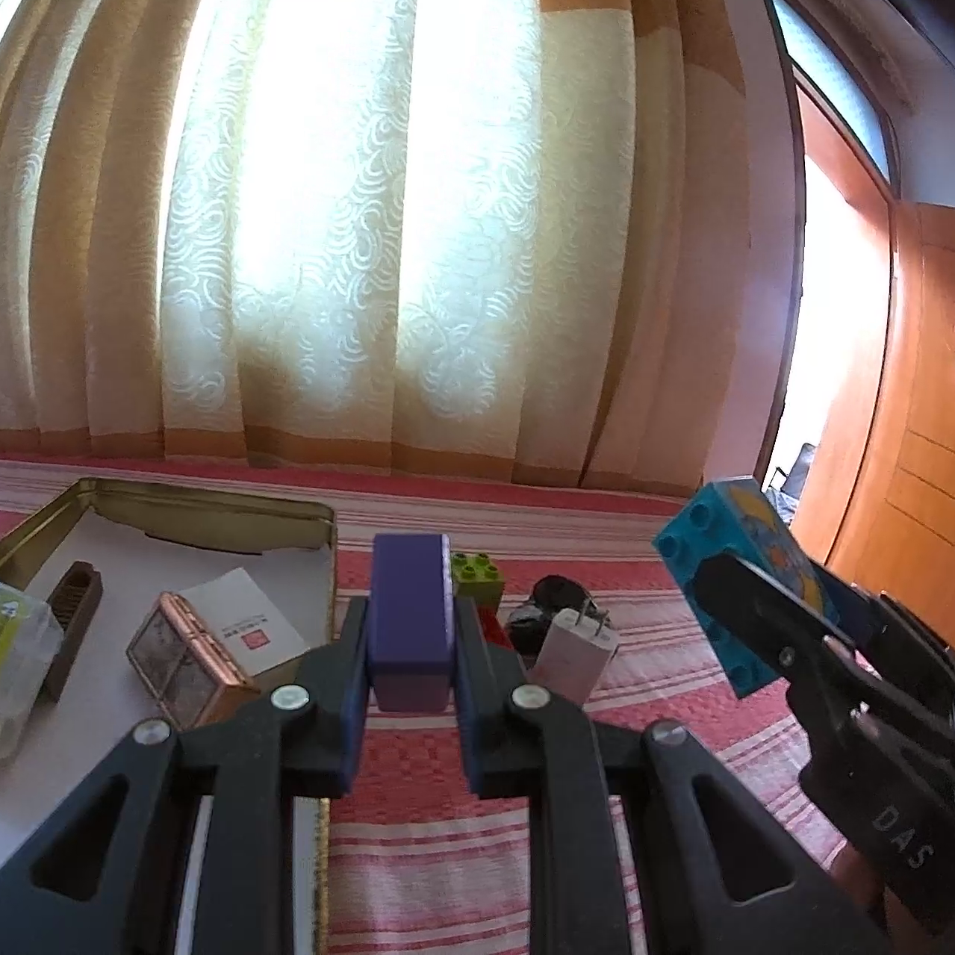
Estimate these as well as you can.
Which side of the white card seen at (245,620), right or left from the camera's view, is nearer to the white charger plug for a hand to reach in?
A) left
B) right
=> B
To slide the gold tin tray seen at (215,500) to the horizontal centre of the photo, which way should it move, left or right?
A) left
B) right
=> B
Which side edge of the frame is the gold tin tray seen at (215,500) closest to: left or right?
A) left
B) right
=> A
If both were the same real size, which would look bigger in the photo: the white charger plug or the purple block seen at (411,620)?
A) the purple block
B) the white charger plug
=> A
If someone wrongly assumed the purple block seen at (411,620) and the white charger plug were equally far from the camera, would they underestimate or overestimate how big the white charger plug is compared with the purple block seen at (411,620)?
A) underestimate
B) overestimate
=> A
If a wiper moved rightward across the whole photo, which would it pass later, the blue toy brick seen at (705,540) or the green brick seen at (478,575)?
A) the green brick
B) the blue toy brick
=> B
